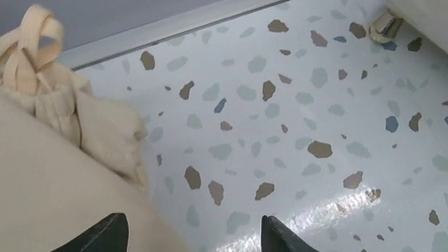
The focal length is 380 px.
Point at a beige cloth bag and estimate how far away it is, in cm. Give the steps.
Position in the image: (19, 68)
Edges: (14, 100), (61, 25)
Apparent size = sqrt((61 - 14)^2 + (100 - 25)^2) = 89 px
True size ≈ 4.7 cm
Depth = focal length * true size / apparent size = 380 * 4.7 / 89 = 20.1 cm
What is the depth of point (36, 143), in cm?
18.5
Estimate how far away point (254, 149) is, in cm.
32.7
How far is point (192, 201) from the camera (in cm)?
31.3
